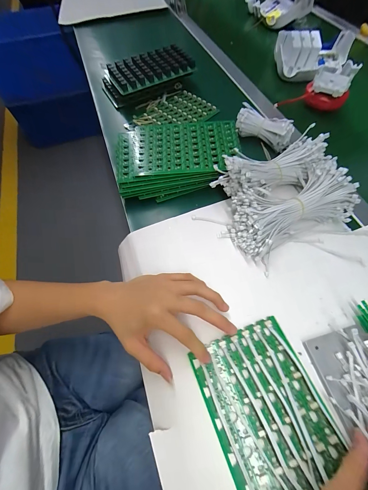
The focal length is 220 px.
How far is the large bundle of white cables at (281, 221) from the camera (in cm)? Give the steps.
Opposite edges: (231, 242), (348, 170)
True size ≈ 20.4 cm
Apparent size = √((348 - 231)² + (242 - 170)²) = 137 px
Distance from the camera = focal length × true size / apparent size = 220 × 20.4 / 137 = 32.8 cm
